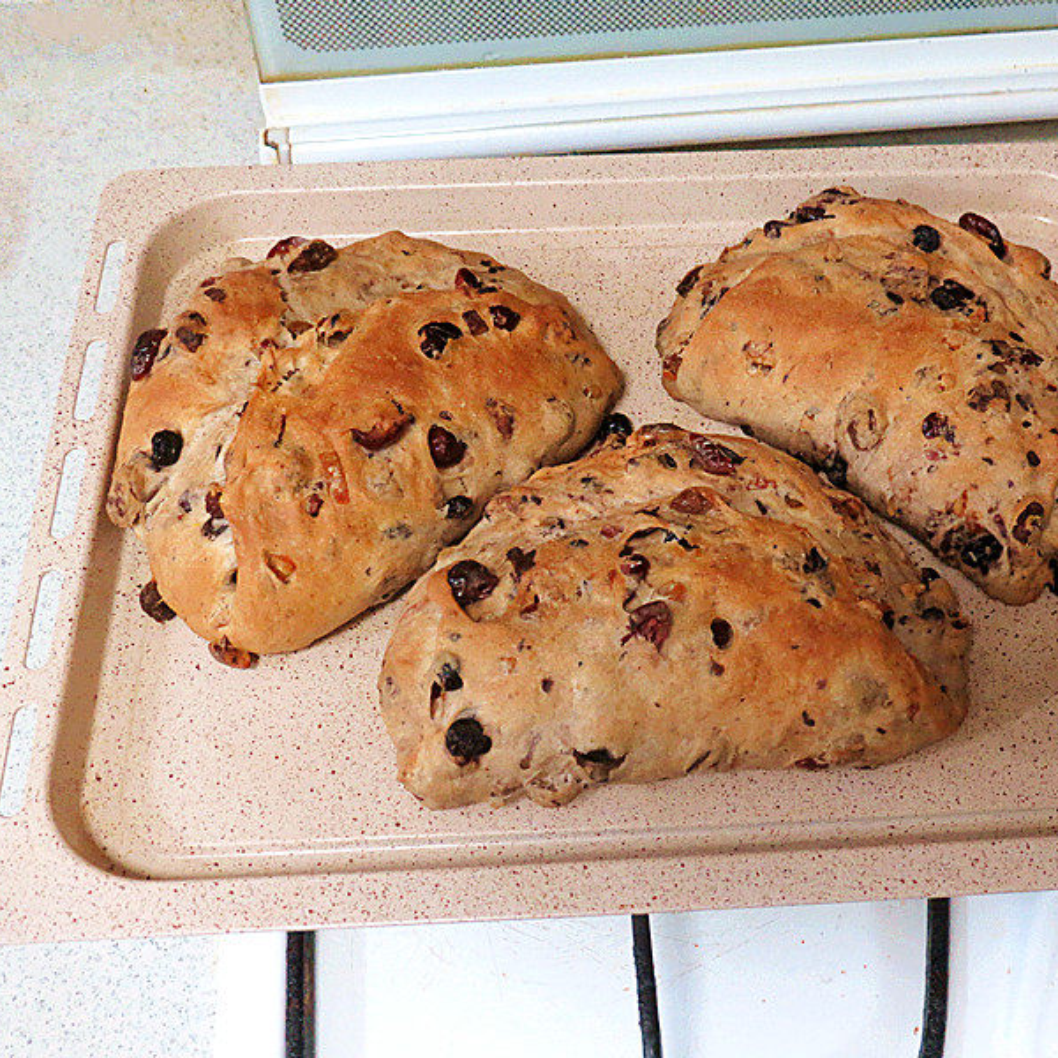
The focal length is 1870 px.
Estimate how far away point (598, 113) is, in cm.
87.1
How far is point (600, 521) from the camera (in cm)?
70.6
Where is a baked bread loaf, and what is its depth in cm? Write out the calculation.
Pixel: (665, 628)
Endpoints: (385, 660), (951, 596)
Size in pixels = √((951 - 385)² + (660 - 596)²) = 570 px
True size ≈ 20.7 cm
Depth = focal length · true size / size in pixels = 1870 · 20.7 / 570 = 67.9 cm
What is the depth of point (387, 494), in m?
0.712
